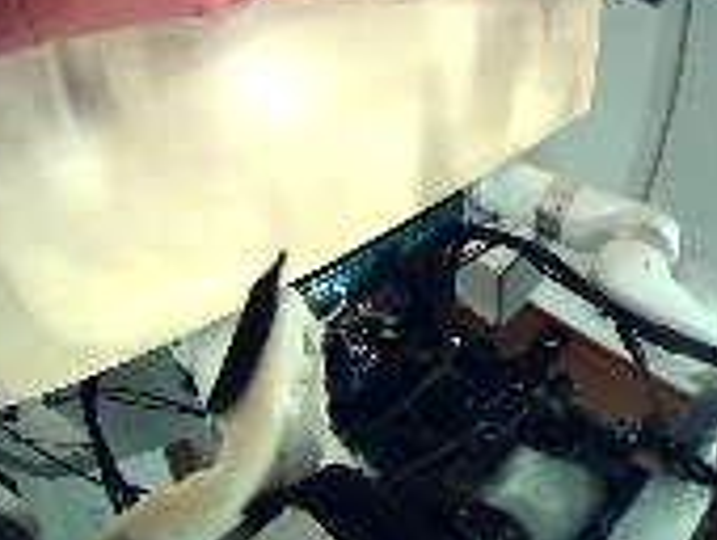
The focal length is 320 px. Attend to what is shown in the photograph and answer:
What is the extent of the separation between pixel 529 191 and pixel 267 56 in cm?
39.3

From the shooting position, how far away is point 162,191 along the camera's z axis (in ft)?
0.688

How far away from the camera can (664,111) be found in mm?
661

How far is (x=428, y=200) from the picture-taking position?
37.8 cm

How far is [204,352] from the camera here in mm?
304

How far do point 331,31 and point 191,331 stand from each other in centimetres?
29.4

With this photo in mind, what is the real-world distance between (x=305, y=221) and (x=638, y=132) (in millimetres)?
1198

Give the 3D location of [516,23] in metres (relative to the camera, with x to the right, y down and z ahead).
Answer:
(0.198, -0.297, 0.283)

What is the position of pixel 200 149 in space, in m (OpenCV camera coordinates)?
(-0.114, -0.076, 0.206)

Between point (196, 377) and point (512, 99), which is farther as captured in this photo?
point (512, 99)

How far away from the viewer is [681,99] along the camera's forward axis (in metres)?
0.581

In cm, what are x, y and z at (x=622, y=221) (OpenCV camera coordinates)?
(32.6, -3.5, 32.0)

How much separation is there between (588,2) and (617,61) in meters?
0.596

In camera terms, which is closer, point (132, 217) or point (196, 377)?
point (132, 217)

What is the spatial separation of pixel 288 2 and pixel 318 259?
9.30 inches

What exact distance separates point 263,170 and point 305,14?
124mm

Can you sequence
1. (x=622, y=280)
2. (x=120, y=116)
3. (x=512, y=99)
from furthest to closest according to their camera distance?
(x=512, y=99), (x=622, y=280), (x=120, y=116)

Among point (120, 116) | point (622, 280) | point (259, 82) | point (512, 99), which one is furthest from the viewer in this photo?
point (512, 99)

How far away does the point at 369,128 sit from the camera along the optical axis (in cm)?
27.0

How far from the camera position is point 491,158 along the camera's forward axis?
0.406m

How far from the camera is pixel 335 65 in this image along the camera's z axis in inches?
8.48

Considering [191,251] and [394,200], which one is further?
[394,200]

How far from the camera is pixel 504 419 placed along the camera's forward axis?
0.301m
